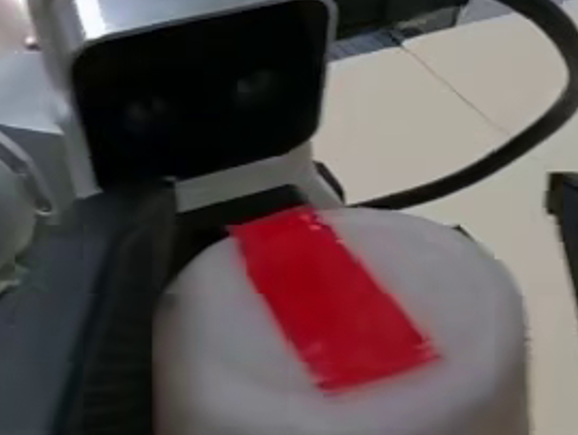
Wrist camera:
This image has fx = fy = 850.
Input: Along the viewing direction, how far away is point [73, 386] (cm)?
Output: The camera is 6.6 centimeters from point [73, 386].
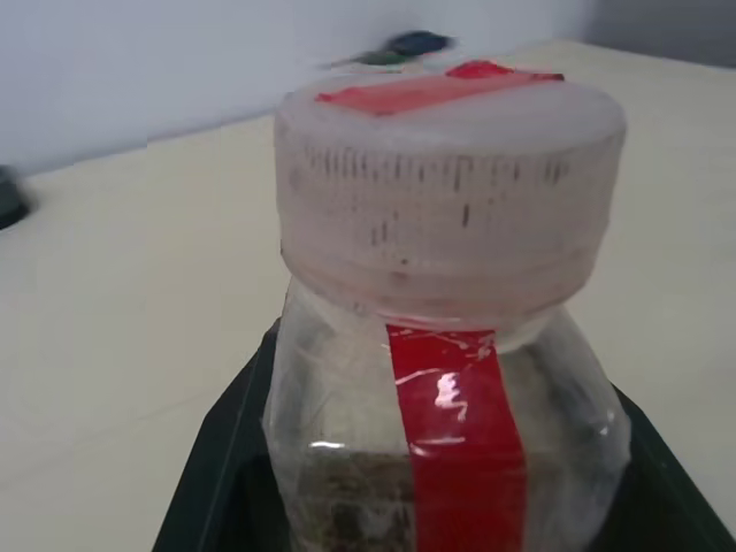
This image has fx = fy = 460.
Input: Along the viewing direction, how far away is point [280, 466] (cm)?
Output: The camera is 6.0 centimeters from point [280, 466].
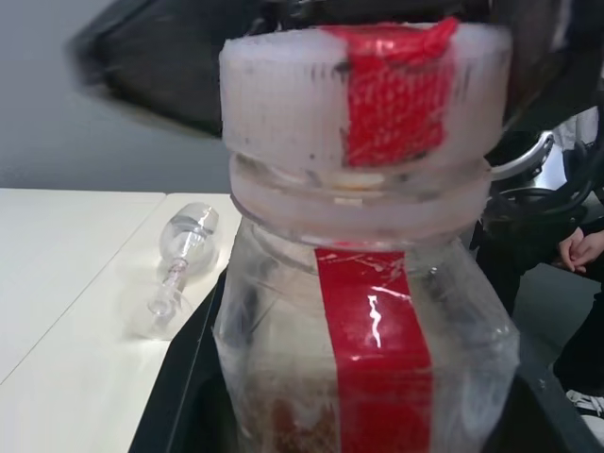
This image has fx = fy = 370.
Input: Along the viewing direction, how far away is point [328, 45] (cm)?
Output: The camera is 5.9 centimeters from point [328, 45].
